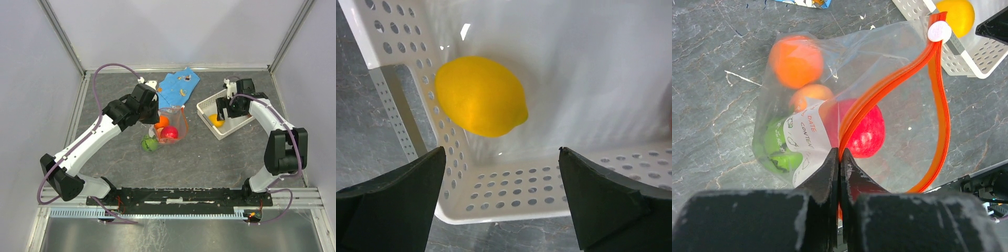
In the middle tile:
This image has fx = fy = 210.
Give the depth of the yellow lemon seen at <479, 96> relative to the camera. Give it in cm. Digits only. 16
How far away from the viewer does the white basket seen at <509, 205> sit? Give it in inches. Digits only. 7
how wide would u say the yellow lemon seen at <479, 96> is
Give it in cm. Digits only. 7
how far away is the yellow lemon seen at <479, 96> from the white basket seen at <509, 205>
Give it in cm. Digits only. 10
